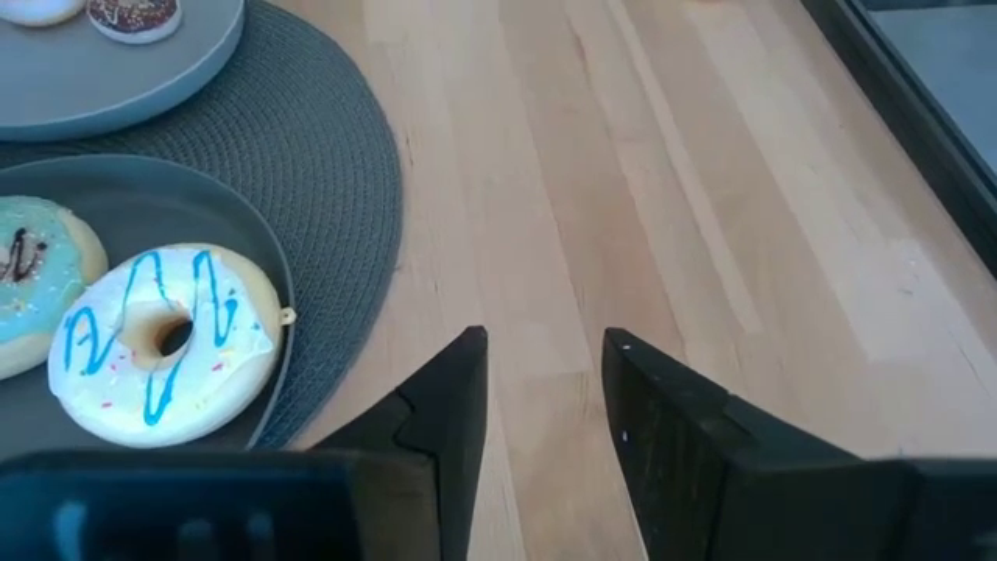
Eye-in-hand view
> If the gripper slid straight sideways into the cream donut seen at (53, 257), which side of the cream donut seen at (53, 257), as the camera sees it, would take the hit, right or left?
right
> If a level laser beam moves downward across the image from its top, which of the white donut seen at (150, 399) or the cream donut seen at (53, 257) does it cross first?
the cream donut
